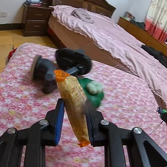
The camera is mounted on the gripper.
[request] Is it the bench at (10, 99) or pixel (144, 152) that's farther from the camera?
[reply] Farther: the bench at (10, 99)
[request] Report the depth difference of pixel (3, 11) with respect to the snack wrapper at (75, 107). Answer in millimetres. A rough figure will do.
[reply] 982 millimeters farther.
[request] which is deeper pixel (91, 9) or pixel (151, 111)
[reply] My answer is pixel (91, 9).
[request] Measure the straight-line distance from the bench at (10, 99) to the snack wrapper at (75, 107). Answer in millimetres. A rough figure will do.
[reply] Approximately 157 millimeters.
